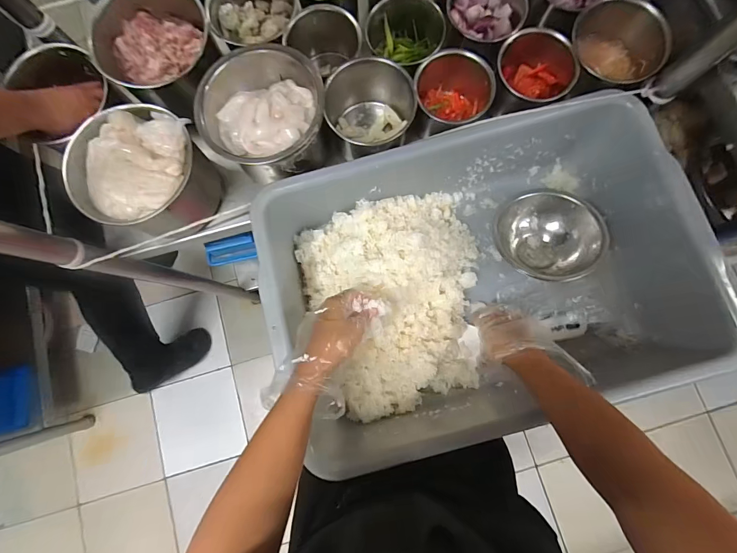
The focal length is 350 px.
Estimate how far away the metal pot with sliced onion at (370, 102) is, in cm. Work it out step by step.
Edges: (370, 56), (370, 154)
Real size ≈ 15.2 cm
Size in pixels = 154 − 56 = 98 px
Distance = focal length × real size ÷ size in pixels = 350 × 15.2 ÷ 98 = 54.3 cm
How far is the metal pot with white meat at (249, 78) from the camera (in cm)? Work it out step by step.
Edges: (260, 44), (260, 184)
Real size ≈ 20.8 cm
Size in pixels = 184 − 44 = 140 px
Distance = focal length × real size ÷ size in pixels = 350 × 20.8 ÷ 140 = 52.0 cm
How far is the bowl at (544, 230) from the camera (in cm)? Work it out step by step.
Edges: (493, 233), (609, 233)
Real size ≈ 20.1 cm
Size in pixels = 609 − 493 = 116 px
Distance = focal length × real size ÷ size in pixels = 350 × 20.1 ÷ 116 = 60.6 cm
